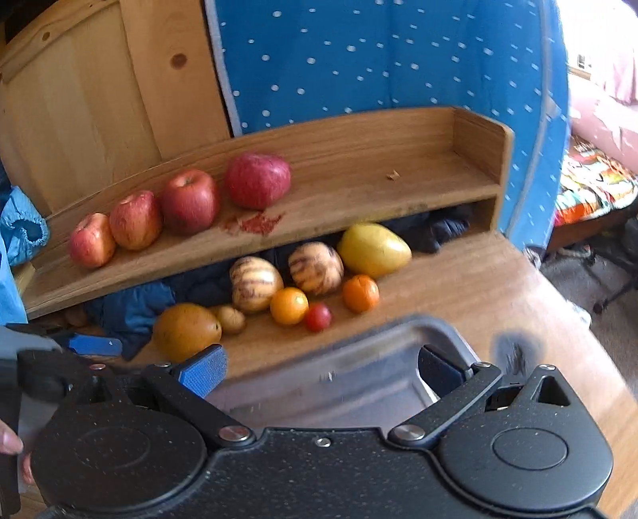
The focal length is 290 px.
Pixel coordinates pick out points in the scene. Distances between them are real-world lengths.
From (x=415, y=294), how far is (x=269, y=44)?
30.3 centimetres

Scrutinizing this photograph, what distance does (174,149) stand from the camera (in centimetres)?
30.0

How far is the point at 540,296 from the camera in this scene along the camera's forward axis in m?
0.255

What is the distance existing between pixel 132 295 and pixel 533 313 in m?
0.413

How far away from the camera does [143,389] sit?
76 mm

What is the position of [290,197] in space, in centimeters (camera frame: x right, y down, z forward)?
(-3.5, -8.5, 32.1)

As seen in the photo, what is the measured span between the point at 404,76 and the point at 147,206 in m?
0.336

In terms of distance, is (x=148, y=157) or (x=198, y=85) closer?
(x=198, y=85)

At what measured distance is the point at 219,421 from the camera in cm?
6.0

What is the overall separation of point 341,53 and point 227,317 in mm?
304

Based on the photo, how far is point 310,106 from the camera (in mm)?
304

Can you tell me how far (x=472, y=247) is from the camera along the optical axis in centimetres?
32.5

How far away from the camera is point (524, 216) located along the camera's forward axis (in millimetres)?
424

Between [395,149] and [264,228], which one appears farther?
[395,149]

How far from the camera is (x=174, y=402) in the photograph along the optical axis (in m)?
0.066

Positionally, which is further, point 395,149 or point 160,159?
point 395,149

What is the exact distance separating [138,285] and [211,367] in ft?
0.729

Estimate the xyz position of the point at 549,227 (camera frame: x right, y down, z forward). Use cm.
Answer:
(40.2, -8.4, 41.1)

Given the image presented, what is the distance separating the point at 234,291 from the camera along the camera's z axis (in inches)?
10.77

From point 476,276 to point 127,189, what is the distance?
415 millimetres

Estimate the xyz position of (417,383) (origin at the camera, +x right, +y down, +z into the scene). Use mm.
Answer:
(76, 87, 220)
